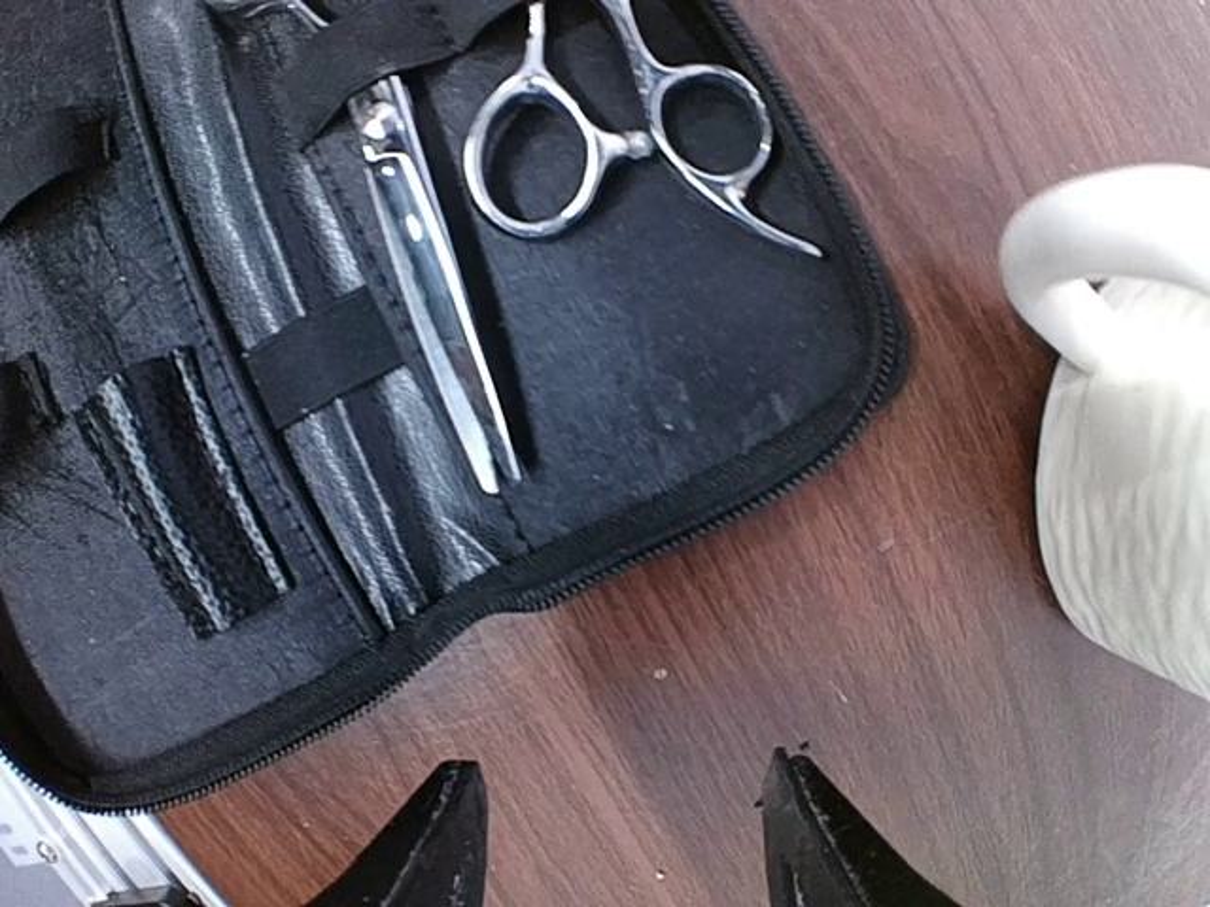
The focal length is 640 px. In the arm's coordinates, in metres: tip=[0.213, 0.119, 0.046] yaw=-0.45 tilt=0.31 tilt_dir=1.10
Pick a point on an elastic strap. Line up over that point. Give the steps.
Elastic strap: pixel (384, 38)
Where the gripper would land: (623, 687)
Gap right in the image ≈ -0.043 m
Gap up in the image ≈ 0.133 m
Image right, in the arm's axes = (cos(yaw), sin(yaw)) = (cos(-0.45), sin(-0.45)) = (0.900, -0.435)
Image up, in the arm's axes = (-sin(yaw), cos(yaw)) = (0.435, 0.900)
Move = gap right × image right + gap up × image up = -0.043 × (0.900, -0.435) + 0.133 × (0.435, 0.900) = (0.019, 0.138) m
Goal = tip + move = (0.213, 0.119) + (0.019, 0.138) = (0.232, 0.257) m
Distance to move = √(0.019² + 0.138²) = 0.139 m
Already lined up (within 0.02 m)? 0.139 ≥ 0.02, so no
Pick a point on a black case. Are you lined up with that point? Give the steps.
Black case: pixel (224, 581)
Where the gripper would land: (623, 687)
Gap right in the image ≈ -0.076 m
Gap up in the image ≈ 0.030 m
Image right, in the arm's axes = (cos(yaw), sin(yaw)) = (cos(-0.45), sin(-0.45)) = (0.900, -0.435)
Image up, in the arm's axes = (-sin(yaw), cos(yaw)) = (0.435, 0.900)
Move = gap right × image right + gap up × image up = -0.076 × (0.900, -0.435) + 0.030 × (0.435, 0.900) = (-0.055, 0.060) m
Goal = tip + move = (0.213, 0.119) + (-0.055, 0.060) = (0.158, 0.179) m
Distance to move = √((-0.055)² + 0.060²) = 0.081 m
Lined up (within 0.02 m)? 0.081 ≥ 0.02, so no
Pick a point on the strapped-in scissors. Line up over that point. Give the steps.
Strapped-in scissors: pixel (532, 85)
Where the gripper would land: (623, 687)
Gap right in the image ≈ -0.014 m
Gap up in the image ≈ 0.118 m
Image right, in the arm's axes = (cos(yaw), sin(yaw)) = (cos(-0.45), sin(-0.45)) = (0.900, -0.435)
Image up, in the arm's axes = (-sin(yaw), cos(yaw)) = (0.435, 0.900)
Move = gap right × image right + gap up × image up = -0.014 × (0.900, -0.435) + 0.118 × (0.435, 0.900) = (0.039, 0.112) m
Goal = tip + move = (0.213, 0.119) + (0.039, 0.112) = (0.252, 0.231) m
Distance to move = √(0.039² + 0.112²) = 0.119 m
Already lined up (within 0.02 m)? 0.119 ≥ 0.02, so no
